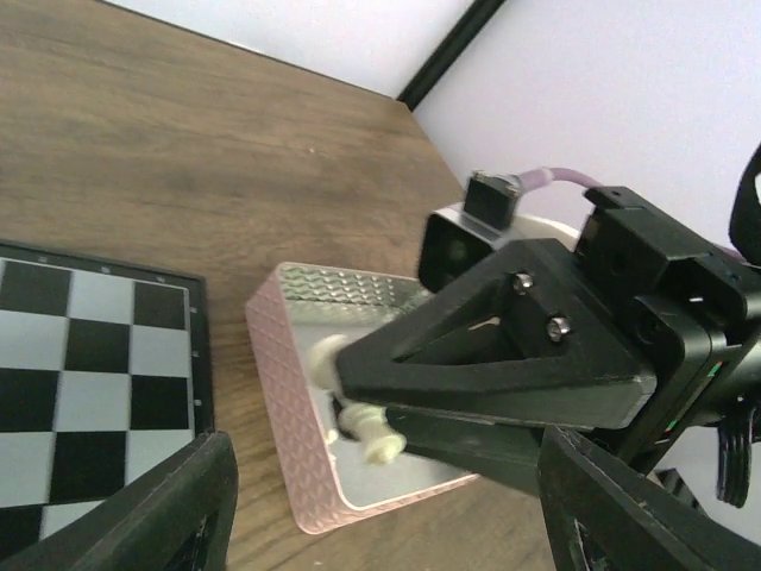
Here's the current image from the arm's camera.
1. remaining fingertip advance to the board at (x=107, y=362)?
0.137 metres
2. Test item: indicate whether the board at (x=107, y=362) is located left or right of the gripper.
left
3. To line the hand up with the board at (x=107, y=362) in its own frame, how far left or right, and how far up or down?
left by 0.150 metres, down by 0.068 metres
